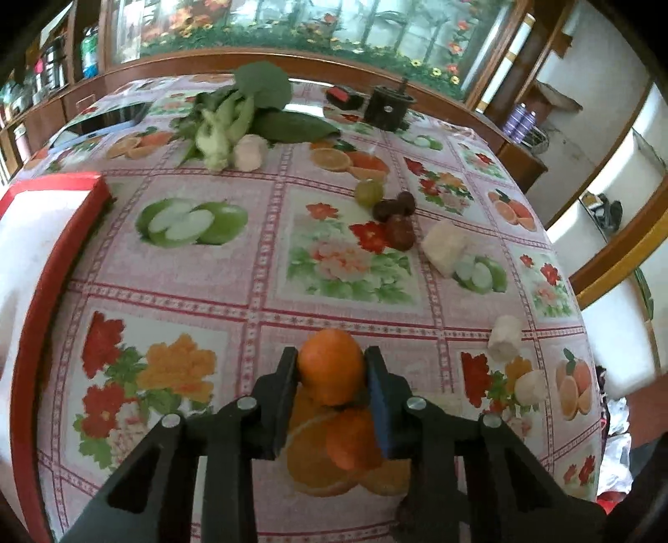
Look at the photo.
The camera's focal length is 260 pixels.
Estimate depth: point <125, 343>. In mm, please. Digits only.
106
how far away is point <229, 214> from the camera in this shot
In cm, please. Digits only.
16.7
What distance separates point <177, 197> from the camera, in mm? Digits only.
164
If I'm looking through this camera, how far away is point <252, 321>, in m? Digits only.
0.134
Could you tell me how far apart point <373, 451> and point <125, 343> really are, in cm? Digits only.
13.8
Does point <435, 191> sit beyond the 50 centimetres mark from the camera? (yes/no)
No
